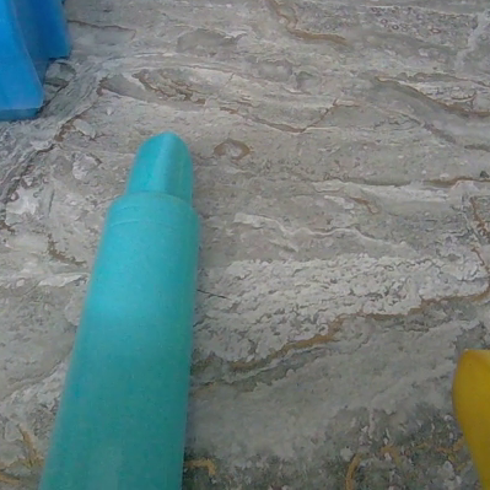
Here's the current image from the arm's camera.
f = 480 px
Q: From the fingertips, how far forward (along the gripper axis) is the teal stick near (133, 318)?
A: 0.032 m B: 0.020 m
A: A
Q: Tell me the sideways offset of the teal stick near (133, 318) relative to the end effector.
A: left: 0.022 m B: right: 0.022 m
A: A
